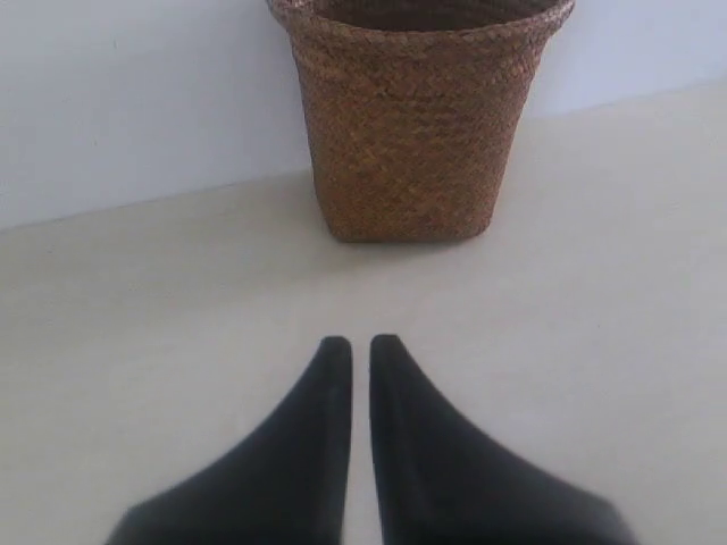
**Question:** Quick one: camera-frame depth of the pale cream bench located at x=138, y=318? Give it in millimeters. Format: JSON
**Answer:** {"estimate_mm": 499}

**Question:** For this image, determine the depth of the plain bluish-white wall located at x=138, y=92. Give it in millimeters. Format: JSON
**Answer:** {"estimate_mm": 555}

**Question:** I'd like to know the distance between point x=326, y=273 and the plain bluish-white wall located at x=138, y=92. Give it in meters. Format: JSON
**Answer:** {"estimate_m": 0.258}

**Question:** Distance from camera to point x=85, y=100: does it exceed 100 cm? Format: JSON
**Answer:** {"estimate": false}

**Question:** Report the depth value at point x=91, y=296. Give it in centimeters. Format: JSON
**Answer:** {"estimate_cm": 52.1}

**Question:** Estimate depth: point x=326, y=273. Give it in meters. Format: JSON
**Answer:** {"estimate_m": 0.537}

